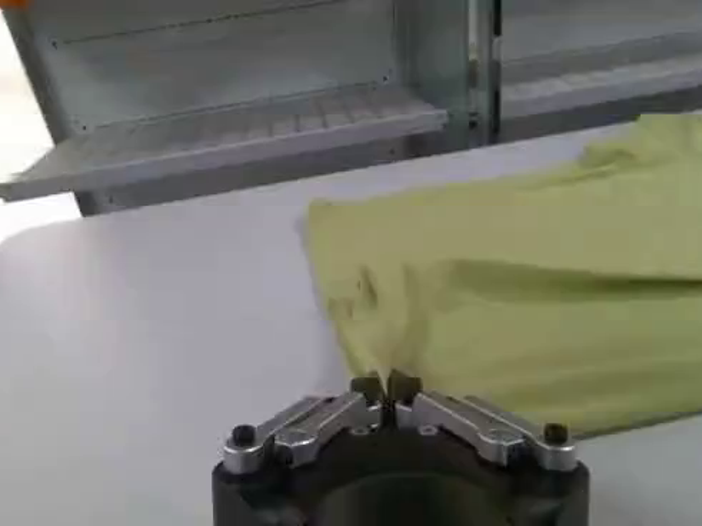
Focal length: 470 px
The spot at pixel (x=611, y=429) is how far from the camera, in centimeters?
19.5 centimeters
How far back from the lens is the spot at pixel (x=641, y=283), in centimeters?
27.5 centimeters
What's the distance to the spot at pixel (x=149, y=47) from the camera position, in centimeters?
116.0 centimeters
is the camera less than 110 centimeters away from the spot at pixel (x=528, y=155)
Yes
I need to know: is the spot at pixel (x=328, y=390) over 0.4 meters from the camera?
No
